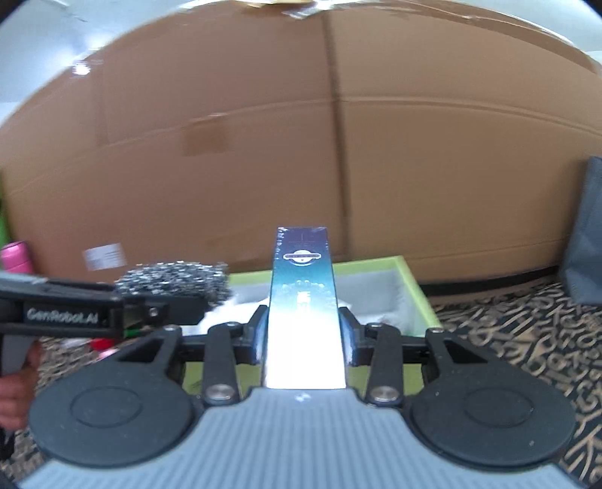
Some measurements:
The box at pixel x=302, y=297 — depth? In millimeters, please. It's about 133 millimeters away.
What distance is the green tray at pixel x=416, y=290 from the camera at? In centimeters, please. 28.6 centimeters or so.
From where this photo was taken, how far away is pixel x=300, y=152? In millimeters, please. It's 341 millimeters away.
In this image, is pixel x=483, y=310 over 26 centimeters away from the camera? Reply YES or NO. YES
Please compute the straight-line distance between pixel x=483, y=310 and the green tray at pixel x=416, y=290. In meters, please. Somewhere around 0.175 meters.
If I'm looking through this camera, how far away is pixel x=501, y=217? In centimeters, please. It's 35.4 centimeters away.
